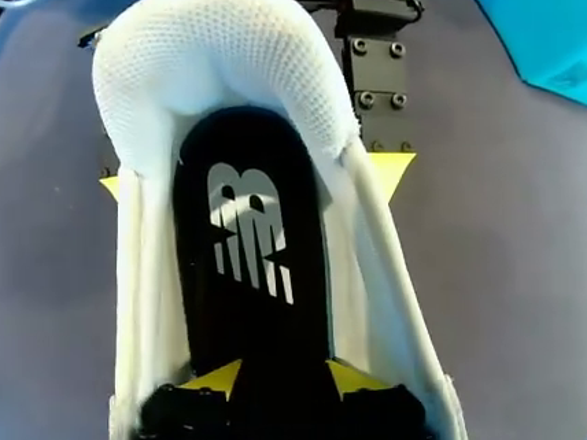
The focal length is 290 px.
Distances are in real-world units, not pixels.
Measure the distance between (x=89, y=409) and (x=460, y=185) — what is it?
28.7cm

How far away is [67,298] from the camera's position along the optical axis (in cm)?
14.1

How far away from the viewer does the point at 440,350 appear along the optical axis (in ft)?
0.465

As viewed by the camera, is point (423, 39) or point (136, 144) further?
point (423, 39)

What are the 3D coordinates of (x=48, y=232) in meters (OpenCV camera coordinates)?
(-0.167, 0.002, 0.146)

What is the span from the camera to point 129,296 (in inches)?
2.45

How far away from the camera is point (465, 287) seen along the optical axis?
5.75 inches

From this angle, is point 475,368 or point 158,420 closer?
point 158,420

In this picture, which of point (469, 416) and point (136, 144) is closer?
point (136, 144)

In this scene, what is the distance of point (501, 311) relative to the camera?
145mm

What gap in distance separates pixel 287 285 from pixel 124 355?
2.52 inches

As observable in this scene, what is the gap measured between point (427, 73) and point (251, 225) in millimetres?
157

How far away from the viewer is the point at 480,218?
0.151m

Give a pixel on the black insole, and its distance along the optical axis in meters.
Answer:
(248, 262), 0.108 meters

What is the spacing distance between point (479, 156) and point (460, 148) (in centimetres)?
1.6

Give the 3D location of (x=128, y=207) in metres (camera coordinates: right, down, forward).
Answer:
(-0.040, -0.004, 0.062)

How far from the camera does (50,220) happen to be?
147 millimetres

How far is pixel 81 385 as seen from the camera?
13.3 centimetres
